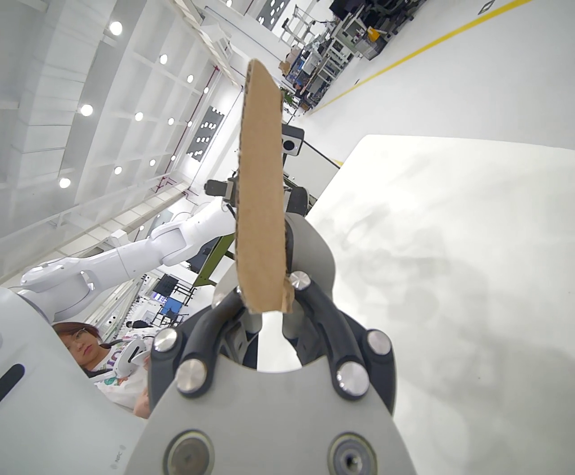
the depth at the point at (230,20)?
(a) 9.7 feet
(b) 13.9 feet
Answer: (b) 13.9 feet
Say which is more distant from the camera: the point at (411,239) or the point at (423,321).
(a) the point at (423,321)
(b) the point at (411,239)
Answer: (b) the point at (411,239)
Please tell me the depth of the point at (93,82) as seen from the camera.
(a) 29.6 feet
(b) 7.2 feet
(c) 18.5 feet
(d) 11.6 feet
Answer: (d) 11.6 feet
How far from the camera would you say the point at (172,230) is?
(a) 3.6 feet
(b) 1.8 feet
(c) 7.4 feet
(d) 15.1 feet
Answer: (b) 1.8 feet
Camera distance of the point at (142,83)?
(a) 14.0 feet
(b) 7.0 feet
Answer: (a) 14.0 feet
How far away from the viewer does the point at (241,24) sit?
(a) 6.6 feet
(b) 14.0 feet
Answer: (b) 14.0 feet
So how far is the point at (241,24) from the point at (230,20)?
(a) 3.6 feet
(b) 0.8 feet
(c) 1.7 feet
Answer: (b) 0.8 feet
